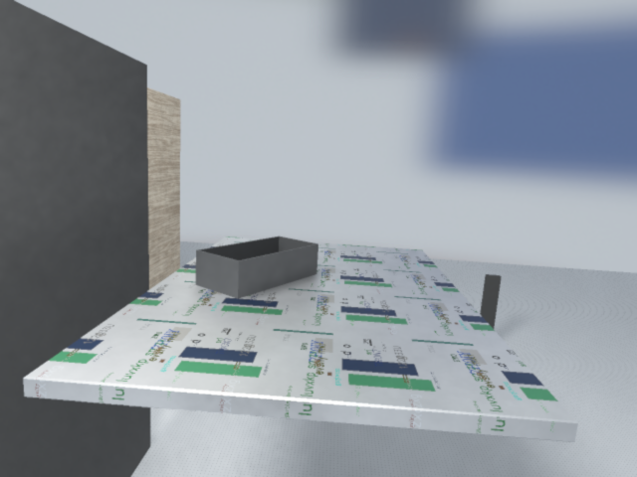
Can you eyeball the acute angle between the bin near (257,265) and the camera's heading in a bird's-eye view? 35°
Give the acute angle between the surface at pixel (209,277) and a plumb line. 0°
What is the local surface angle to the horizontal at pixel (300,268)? 90°
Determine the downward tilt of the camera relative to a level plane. 11°
